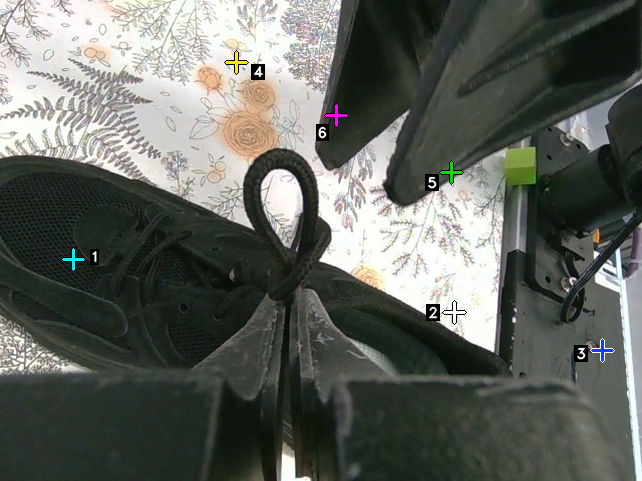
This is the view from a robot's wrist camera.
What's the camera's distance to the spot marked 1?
It's about 7.0in away.
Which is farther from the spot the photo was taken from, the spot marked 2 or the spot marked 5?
The farther one is the spot marked 2.
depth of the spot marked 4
Roughly 13.6in from the viewpoint.
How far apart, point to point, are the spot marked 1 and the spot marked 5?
I get 6.1in.
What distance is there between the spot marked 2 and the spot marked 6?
Looks like 8.9in.
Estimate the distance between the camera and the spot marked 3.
It's about 14.8in away.
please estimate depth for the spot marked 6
It's 6.2in away.
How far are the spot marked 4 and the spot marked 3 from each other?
It comes to 15.4in.
